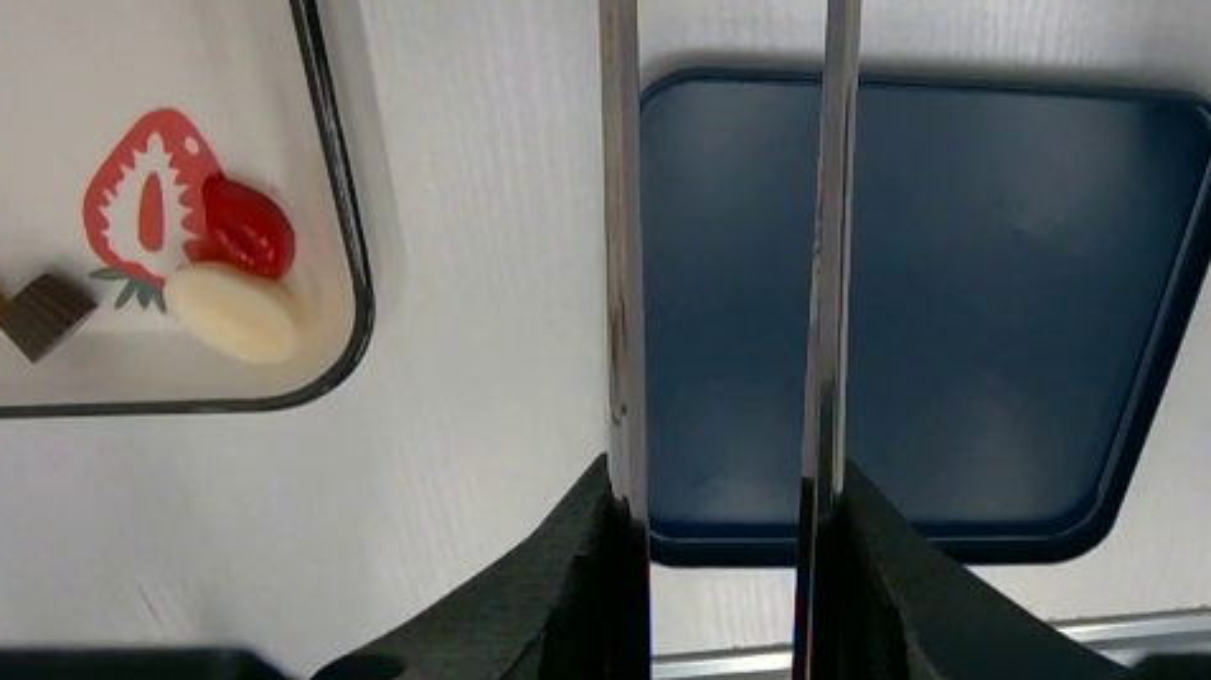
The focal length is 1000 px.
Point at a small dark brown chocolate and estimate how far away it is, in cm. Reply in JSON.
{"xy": [52, 305], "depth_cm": 29.0}
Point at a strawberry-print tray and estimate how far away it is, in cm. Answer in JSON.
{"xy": [125, 26], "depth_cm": 26.1}
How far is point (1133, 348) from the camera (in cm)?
34.4
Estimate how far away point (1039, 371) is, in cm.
34.7
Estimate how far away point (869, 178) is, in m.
0.302
